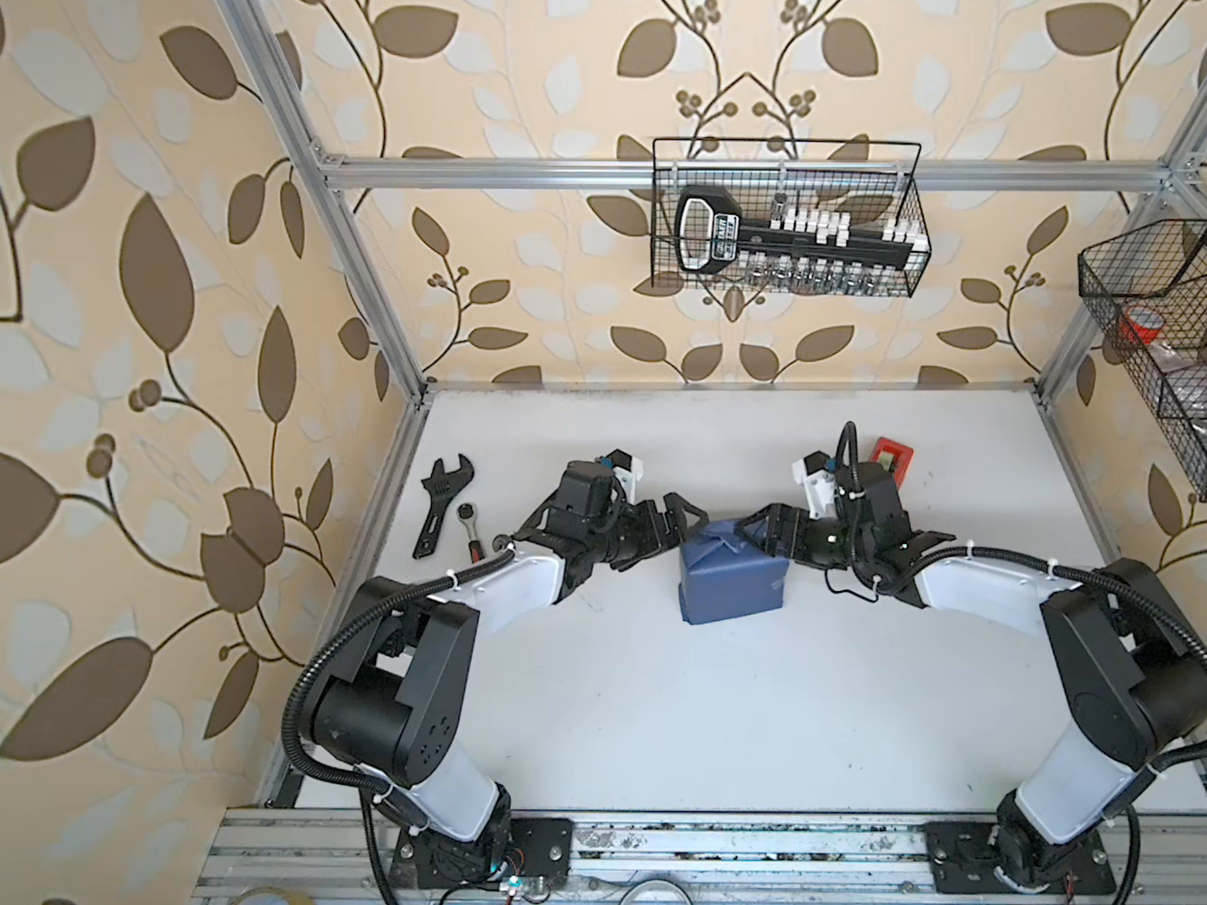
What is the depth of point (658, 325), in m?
1.153
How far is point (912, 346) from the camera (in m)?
1.198
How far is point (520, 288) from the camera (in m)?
1.102
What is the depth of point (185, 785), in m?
0.723
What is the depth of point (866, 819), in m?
0.784
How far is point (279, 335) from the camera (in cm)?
88.3
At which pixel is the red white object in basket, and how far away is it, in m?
(1139, 321), 0.897 m
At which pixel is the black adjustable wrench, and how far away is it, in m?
(443, 483), 1.080 m
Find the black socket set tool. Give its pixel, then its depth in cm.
(790, 249), 86.9 cm
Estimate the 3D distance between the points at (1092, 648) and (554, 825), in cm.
61.7
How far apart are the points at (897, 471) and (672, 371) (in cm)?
45.1
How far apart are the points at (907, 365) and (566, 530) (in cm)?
76.3
